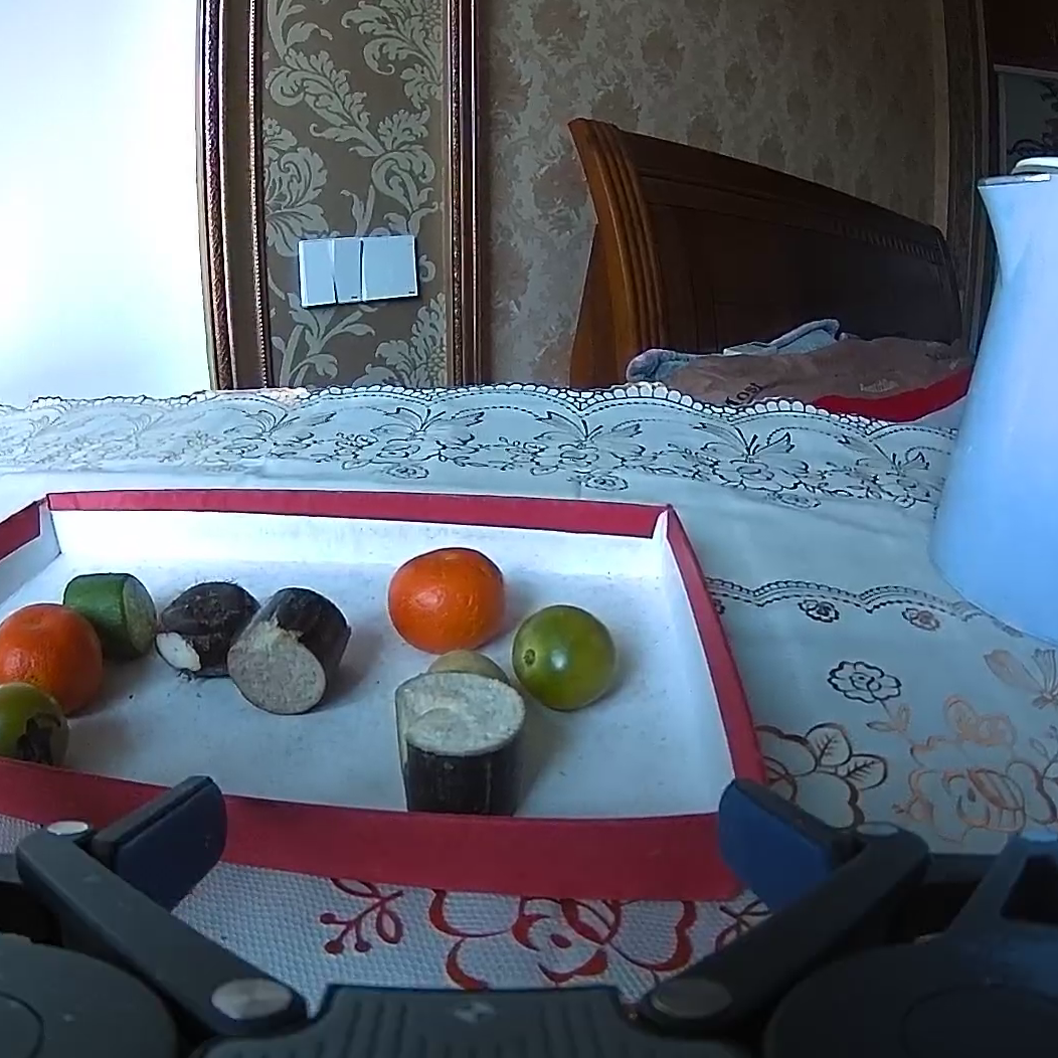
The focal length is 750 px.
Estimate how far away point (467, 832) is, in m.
0.17
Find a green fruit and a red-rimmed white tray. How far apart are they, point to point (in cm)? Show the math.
Green fruit: pixel (563, 656), depth ≈ 24.1 cm
Red-rimmed white tray: pixel (625, 778), depth ≈ 22.4 cm
Gap across the image ≈ 4.1 cm
Depth gap = 24.1 - 22.4 = 1.7 cm
Total distance = sqrt(gap across the image^2 + depth gap^2) = sqrt(4.1^2 + 1.7^2) = 4.4 cm
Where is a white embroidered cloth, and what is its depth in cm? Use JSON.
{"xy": [893, 706], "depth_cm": 25.0}
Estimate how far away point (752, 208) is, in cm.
134.1
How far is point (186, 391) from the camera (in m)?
0.92
